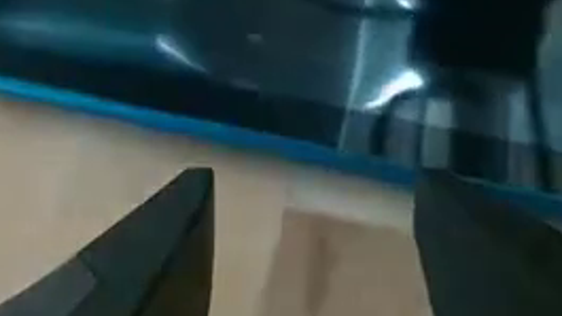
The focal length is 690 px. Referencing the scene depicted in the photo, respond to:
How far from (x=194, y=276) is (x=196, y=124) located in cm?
7.7

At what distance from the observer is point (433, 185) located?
0.101 m

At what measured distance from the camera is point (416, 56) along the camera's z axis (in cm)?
15.8

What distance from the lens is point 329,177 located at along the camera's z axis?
15.6 centimetres

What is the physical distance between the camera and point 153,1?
0.170 m

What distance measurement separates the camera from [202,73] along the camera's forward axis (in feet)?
0.532

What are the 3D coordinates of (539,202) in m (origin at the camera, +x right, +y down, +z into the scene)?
(0.053, 0.009, 0.146)

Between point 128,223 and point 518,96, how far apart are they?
3.95 inches

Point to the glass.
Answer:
[416,13]

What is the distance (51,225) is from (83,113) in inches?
1.10

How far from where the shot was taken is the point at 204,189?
0.098 m

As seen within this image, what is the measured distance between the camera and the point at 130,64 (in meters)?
0.165

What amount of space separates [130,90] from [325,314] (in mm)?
68

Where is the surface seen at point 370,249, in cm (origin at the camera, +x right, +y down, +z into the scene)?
(1.9, 1.9, 15.0)

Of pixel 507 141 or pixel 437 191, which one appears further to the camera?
pixel 507 141

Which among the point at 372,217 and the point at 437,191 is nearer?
the point at 437,191

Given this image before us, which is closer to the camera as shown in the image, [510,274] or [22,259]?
[510,274]

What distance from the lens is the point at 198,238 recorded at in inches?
3.43
